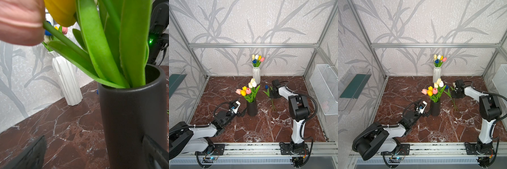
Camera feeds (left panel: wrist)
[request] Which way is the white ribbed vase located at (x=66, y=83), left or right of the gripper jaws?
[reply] Left, as far as I can tell.
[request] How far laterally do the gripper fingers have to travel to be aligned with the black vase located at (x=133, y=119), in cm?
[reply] About 3.6 cm right, I think.
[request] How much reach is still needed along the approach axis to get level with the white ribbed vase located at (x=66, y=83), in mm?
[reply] Estimated 315 mm.
